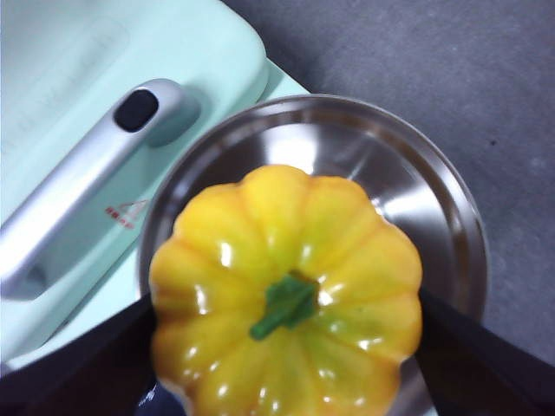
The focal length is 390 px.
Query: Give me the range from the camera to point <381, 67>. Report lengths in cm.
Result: 33.9 centimetres
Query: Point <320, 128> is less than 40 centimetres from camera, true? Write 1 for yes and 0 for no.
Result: 1
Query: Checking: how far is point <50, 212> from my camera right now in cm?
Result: 18.9 centimetres
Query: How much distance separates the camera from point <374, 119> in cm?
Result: 17.3 centimetres
